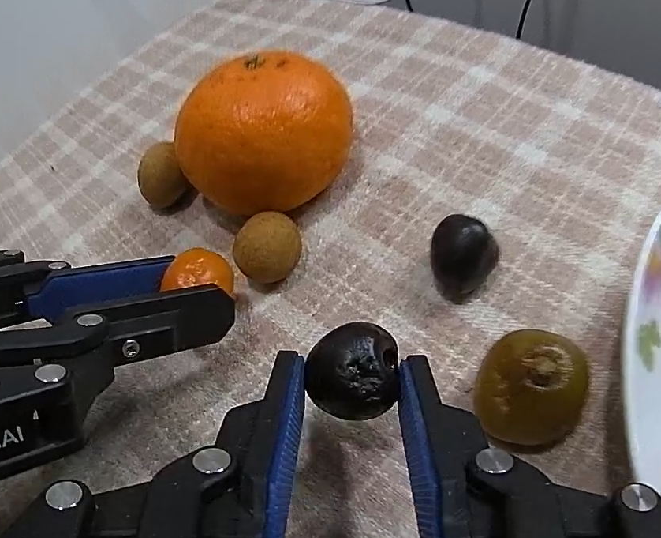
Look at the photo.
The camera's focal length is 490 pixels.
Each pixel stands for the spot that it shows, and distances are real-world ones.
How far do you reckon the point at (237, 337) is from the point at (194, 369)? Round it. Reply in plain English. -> A straight line from the point at (237, 337) to the point at (194, 369) would be 2 cm long.
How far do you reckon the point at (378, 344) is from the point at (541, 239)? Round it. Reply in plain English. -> A straight line from the point at (378, 344) to the point at (541, 239) would be 9 cm long.
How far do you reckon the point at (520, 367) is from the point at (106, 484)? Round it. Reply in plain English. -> A straight line from the point at (520, 367) to the point at (106, 484) would be 14 cm long.
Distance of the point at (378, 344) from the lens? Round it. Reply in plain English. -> Seen from the camera, the point at (378, 344) lies at a depth of 12 cm.
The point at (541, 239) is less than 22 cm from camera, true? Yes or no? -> yes
